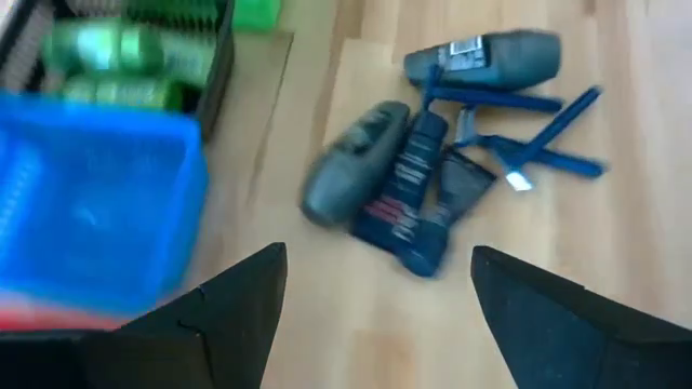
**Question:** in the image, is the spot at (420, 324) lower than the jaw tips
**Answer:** yes

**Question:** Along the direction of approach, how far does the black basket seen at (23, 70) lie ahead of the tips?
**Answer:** about 17.5 centimetres

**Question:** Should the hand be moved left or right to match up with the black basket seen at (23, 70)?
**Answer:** left

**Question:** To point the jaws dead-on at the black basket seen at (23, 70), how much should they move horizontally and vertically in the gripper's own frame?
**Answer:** left: 25.1 centimetres; up: 5.6 centimetres

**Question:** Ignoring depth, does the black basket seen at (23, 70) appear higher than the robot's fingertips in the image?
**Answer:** yes

